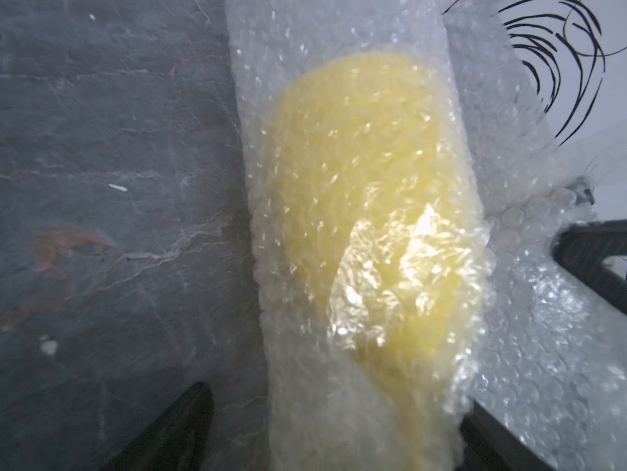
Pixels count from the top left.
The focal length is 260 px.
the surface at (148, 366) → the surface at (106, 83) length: 10 cm
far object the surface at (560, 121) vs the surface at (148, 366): the surface at (560, 121)
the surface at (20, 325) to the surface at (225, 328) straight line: 6 cm
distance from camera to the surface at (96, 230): 9 cm
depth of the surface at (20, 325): 8 cm
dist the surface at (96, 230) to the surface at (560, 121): 72 cm
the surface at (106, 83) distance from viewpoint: 11 cm
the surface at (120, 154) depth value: 10 cm
